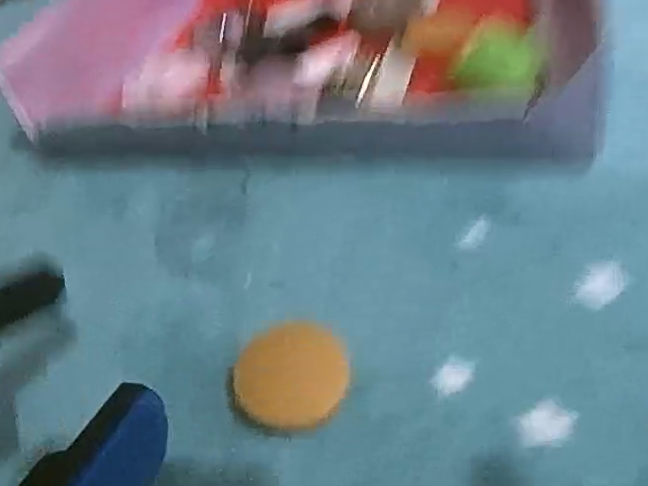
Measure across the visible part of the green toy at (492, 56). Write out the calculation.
True span ≈ 4.0 cm
Opposite edges: (459, 54), (544, 61)
Apparent span = √((544 − 459)² + (61 − 54)²) = 85 px
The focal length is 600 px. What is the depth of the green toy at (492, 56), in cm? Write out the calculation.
Depth = focal length × true span / apparent span = 600 × 4.0 / 85 = 28.2 cm
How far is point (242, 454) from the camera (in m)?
0.18
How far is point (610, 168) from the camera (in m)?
0.26
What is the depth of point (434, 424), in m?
0.18
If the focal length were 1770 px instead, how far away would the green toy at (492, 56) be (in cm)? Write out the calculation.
Depth = focal length × true span / apparent span = 1770 × 4.0 / 85 = 83.3 cm
